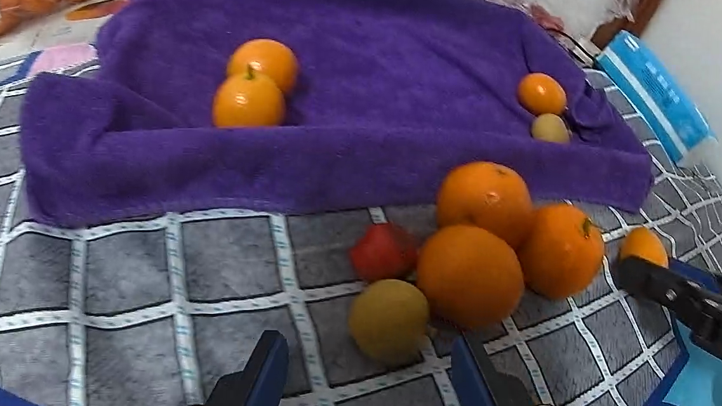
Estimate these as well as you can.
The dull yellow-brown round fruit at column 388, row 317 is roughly 26 millimeters across.
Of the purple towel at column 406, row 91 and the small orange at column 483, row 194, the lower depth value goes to the small orange.
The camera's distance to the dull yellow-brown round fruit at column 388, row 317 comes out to 125 millimeters.
